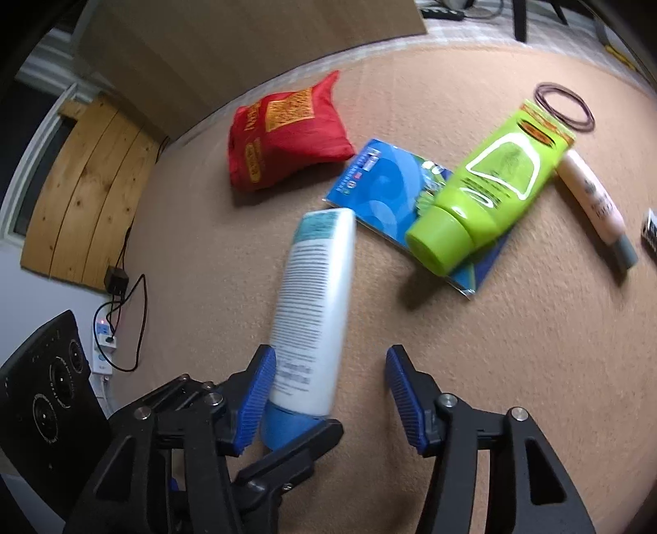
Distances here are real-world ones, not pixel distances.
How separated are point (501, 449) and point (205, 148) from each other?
44.8 cm

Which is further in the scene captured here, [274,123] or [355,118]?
[355,118]

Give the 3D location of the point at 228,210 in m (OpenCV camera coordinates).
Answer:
(-0.102, -0.073, 0.233)

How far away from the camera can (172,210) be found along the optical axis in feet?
1.041

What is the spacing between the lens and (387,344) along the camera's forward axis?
0.133 metres

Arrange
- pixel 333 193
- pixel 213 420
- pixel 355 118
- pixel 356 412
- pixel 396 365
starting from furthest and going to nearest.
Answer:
1. pixel 355 118
2. pixel 333 193
3. pixel 356 412
4. pixel 396 365
5. pixel 213 420

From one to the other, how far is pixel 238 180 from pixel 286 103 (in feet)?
0.262

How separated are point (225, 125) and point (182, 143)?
0.574 feet

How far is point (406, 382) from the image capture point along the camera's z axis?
0.086 metres

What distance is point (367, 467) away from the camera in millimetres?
119

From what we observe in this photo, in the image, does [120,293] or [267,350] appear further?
[120,293]

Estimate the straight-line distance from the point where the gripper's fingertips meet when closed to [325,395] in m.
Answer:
0.023

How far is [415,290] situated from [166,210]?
15.40 inches

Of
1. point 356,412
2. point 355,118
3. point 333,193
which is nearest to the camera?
point 356,412

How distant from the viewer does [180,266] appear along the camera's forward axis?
0.856ft

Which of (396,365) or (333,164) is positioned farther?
(333,164)

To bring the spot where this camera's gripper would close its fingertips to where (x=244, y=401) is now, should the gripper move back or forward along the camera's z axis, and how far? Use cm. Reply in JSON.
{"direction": "back", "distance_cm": 5.5}

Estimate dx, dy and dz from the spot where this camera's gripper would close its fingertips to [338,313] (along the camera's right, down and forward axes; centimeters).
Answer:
(0.3, -2.1, 0.1)

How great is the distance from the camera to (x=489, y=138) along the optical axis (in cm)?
10.8

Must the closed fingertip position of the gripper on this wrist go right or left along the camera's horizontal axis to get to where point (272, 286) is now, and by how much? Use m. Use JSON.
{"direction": "left", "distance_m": 0.043}

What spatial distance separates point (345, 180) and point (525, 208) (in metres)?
0.114

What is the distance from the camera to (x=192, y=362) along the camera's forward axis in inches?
8.44

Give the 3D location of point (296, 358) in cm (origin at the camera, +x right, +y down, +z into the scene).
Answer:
(-1.7, 3.9, 12.5)

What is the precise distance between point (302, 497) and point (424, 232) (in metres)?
0.186

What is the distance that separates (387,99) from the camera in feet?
0.560

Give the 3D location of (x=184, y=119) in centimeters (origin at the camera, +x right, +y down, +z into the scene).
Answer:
(-30.7, -34.4, 38.1)

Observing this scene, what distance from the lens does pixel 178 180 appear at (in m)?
0.340
